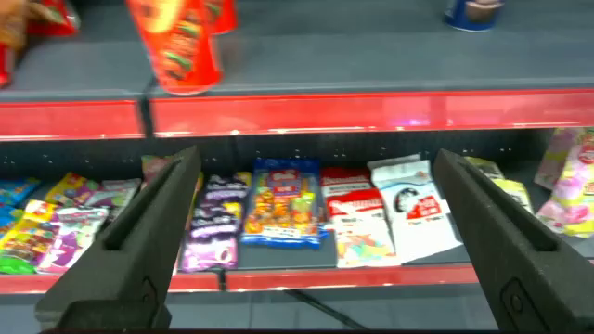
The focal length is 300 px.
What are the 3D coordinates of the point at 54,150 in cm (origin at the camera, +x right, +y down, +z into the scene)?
(-61.6, -5.5, 77.0)

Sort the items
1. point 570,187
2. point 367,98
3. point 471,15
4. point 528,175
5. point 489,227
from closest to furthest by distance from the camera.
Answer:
1. point 489,227
2. point 367,98
3. point 471,15
4. point 570,187
5. point 528,175

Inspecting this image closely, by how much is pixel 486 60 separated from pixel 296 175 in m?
0.464

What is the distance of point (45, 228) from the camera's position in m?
0.681

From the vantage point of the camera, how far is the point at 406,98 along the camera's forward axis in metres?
0.309

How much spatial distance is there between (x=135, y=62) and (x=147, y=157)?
465 mm

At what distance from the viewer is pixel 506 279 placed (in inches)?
3.33

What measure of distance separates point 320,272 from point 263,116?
407 millimetres

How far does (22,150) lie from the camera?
769mm

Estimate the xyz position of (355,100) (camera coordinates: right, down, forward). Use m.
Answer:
(0.059, -0.073, 0.310)

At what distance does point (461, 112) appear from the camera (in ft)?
1.032

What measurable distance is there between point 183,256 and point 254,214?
6.61 inches

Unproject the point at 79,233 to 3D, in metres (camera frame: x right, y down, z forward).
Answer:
(-0.461, 0.129, 0.643)

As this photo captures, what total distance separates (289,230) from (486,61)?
0.450 meters

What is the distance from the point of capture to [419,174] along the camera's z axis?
719mm

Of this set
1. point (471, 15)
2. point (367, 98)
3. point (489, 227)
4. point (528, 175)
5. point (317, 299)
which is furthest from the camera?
point (317, 299)

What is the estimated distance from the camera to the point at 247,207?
0.697 m

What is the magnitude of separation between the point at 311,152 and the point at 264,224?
22.8 centimetres

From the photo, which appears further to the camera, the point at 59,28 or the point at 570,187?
the point at 570,187

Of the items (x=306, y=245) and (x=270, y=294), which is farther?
(x=270, y=294)

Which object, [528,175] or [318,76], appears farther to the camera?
[528,175]

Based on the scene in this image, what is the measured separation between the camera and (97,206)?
2.267ft

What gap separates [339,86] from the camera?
31.6cm
